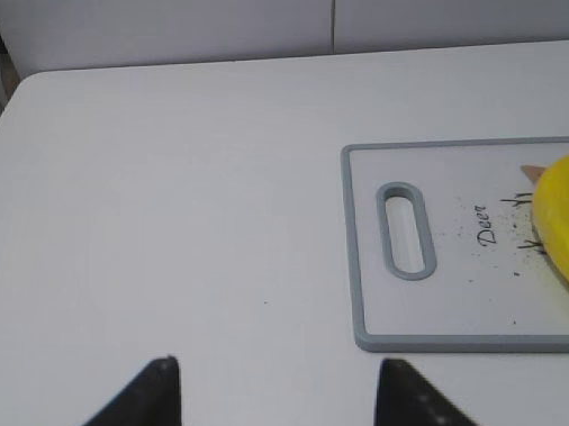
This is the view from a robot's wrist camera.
My fingers vs the board @ (444, 305): how far apart, left to right?
1: left 13 cm
2: right 13 cm
2
Is the gripper going to be short of the board @ (444, 305) even after moving 38 cm in the direction it points?
1: No
2: Yes
1
